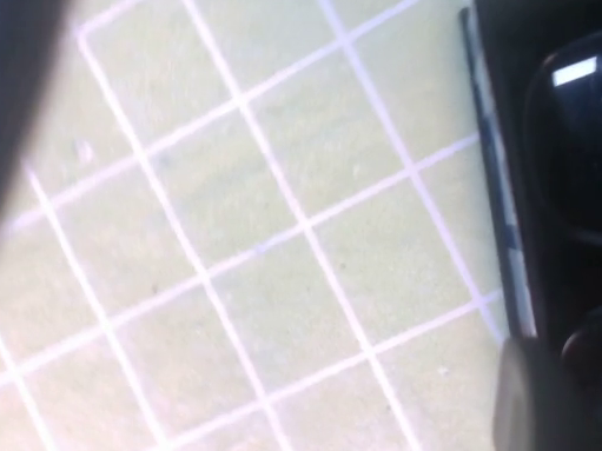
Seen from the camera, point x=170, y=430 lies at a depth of 9.8 inches.
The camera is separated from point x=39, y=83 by 10.1 inches.
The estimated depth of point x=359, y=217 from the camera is 9.3 inches.
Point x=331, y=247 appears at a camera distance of 9.4 inches.
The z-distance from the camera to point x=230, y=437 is 9.7 inches.
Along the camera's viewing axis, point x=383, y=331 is 9.2 inches out.
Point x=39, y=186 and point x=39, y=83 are 1.4 inches apart.
